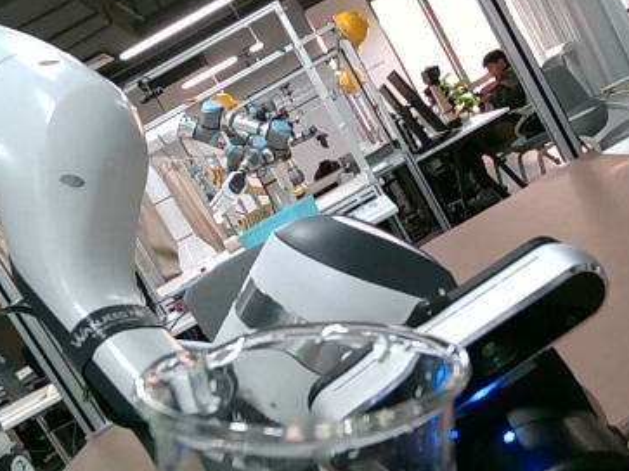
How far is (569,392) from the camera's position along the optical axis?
0.227 metres

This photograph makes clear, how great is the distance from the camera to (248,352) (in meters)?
0.135

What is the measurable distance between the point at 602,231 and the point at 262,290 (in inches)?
26.59

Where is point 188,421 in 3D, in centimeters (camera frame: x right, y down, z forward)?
(-1.8, 2.7, 9.9)

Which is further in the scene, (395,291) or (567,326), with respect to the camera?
(395,291)

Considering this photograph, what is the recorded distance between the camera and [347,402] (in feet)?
0.427

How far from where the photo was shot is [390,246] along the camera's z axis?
0.300 metres

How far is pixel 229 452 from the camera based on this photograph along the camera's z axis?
0.096m

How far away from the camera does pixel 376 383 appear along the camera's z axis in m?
0.130

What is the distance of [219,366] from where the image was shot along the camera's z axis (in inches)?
5.12

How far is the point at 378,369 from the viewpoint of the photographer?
13.1 centimetres

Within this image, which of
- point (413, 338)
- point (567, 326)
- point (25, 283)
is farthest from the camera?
point (25, 283)

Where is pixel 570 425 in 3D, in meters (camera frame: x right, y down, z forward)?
(0.083, 0.061, 0.210)

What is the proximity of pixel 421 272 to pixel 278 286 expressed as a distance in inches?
2.73

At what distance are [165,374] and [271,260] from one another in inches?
8.13

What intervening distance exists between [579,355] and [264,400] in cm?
52.5

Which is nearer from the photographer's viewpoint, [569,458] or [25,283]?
[569,458]

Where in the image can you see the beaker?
(311,464)
